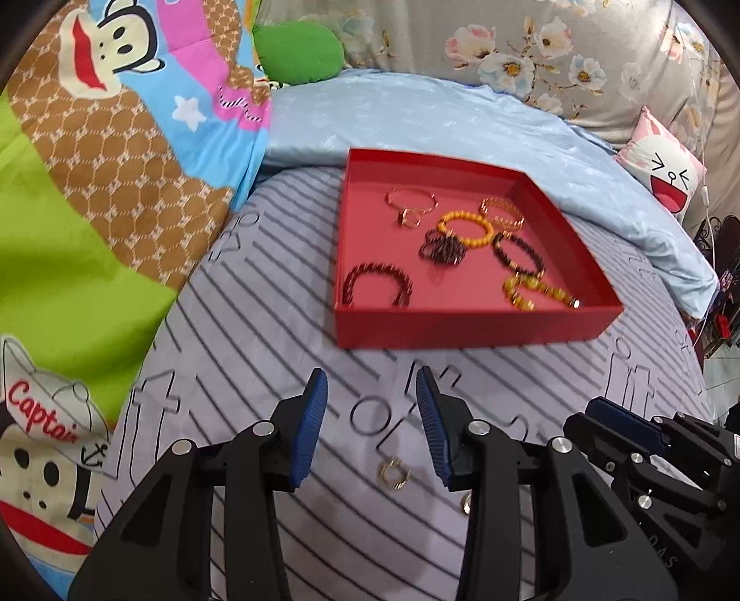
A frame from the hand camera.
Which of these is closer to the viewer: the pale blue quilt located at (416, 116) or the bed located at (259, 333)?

the bed

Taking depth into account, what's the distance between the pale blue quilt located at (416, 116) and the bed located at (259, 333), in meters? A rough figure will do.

about 0.50 meters

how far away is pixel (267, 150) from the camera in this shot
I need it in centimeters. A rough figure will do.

about 34 centimeters

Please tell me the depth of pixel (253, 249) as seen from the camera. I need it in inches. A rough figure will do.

about 10 inches

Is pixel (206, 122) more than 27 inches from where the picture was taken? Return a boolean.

false

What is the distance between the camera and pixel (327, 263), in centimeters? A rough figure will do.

about 25 centimeters

